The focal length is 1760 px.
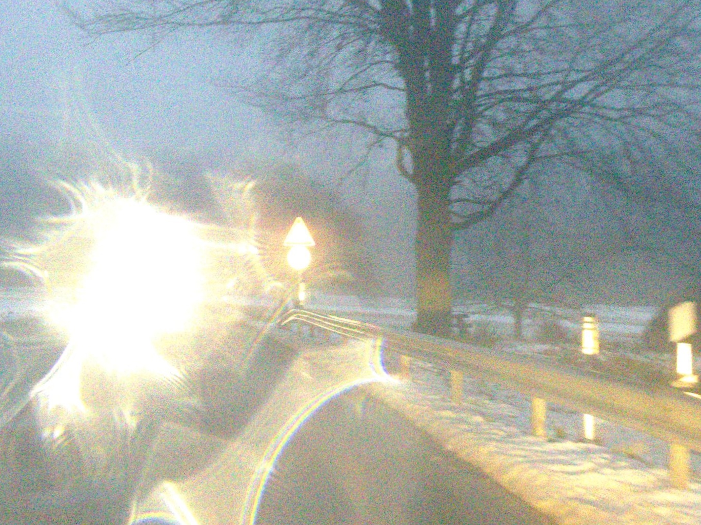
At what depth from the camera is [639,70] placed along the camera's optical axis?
30021 mm

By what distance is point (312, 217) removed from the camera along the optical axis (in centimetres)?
4583

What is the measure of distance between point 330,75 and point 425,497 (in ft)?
61.6

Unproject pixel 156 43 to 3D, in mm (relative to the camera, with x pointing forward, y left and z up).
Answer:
(27158, 3010, 3380)

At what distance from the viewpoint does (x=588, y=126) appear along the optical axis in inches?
1081

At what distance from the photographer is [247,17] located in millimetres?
27824

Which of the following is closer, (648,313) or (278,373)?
(648,313)

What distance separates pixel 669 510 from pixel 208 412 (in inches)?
339

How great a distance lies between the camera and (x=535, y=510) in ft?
36.7

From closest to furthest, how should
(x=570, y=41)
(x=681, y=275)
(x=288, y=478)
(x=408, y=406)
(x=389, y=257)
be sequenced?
(x=681, y=275)
(x=288, y=478)
(x=408, y=406)
(x=570, y=41)
(x=389, y=257)

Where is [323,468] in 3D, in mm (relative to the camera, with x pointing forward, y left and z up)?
(13171, 202, -1536)

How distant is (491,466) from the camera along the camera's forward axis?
43.6 ft

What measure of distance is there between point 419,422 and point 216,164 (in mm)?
29646

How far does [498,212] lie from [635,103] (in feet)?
9.14

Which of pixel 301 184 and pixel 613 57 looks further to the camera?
pixel 301 184

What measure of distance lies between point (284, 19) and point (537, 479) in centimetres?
1742

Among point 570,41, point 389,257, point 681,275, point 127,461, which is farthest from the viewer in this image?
point 389,257

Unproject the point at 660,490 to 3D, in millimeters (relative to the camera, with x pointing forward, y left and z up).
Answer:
(10476, -1840, -1351)

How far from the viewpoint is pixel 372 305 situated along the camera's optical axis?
4572 cm

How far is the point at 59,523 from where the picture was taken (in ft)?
34.5

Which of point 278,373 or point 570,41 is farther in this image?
point 278,373

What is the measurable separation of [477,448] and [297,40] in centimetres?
1264

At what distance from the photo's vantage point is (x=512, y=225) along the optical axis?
27.7 m
